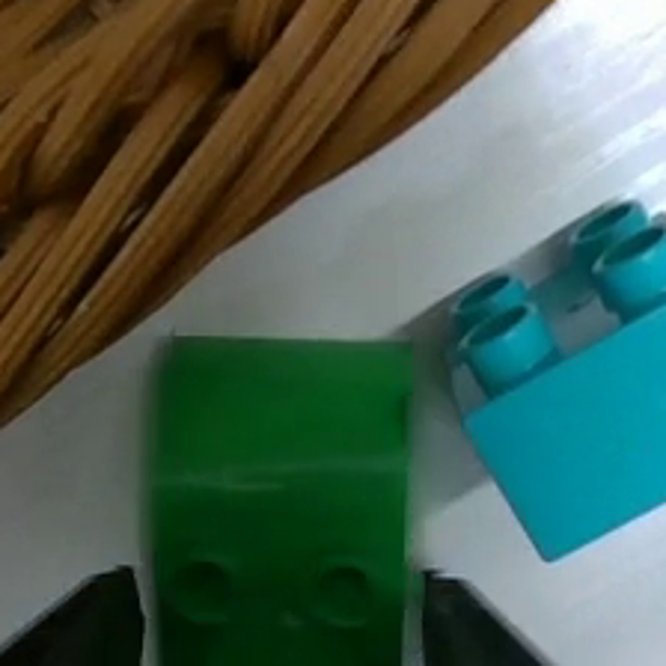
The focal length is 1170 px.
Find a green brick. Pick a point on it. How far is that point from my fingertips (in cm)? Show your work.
Where the fingertips would meet: pixel (276, 602), depth ≈ 14.9 cm
Green brick: pixel (280, 438), depth ≈ 13.3 cm
Forward = object depth - fingertip depth = 13.3 - 14.9 = -1.6 cm
Right of the fingertips ≈ 0.1 cm
Down from the fingertips ≈ -2.1 cm
Total distance = sqrt(forward^2 + right^2 + down^2) = sqrt((-1.6)^2 + 0.1^2 + (-2.1)^2) = 2.6 cm
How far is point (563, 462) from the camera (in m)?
0.118
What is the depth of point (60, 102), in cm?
8.0
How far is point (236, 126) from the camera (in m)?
0.077
